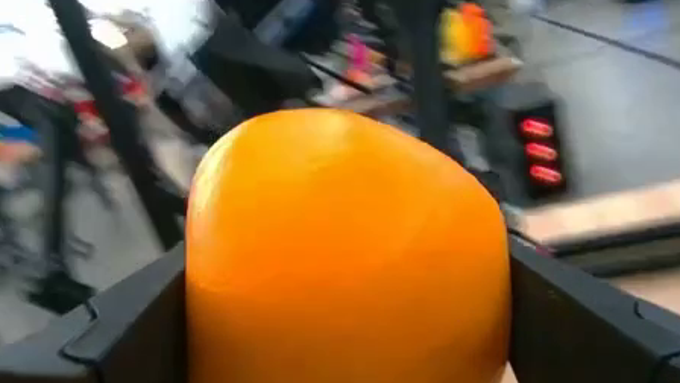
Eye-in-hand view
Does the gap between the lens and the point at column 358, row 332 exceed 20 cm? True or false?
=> False
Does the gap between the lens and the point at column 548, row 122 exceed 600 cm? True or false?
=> False
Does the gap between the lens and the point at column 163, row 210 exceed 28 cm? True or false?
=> True
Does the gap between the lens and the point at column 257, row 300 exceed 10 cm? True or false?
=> False
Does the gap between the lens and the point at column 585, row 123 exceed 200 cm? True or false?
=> True
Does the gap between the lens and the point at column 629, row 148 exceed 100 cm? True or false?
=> True
